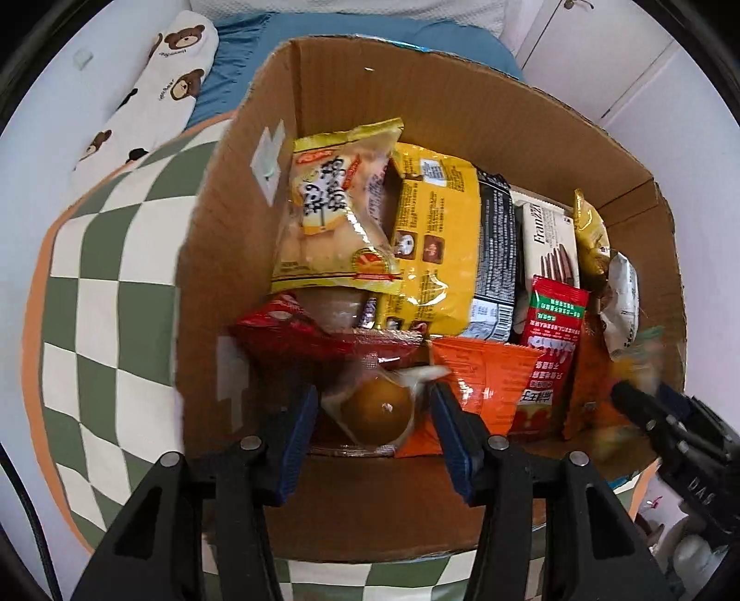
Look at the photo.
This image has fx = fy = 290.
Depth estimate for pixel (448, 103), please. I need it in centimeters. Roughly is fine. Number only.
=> 14
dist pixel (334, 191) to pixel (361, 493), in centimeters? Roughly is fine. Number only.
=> 16
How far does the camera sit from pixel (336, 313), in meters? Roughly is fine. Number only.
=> 0.16
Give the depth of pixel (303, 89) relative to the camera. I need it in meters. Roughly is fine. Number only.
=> 0.13
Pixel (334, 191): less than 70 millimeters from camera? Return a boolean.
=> false
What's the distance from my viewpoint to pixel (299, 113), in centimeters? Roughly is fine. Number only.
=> 15
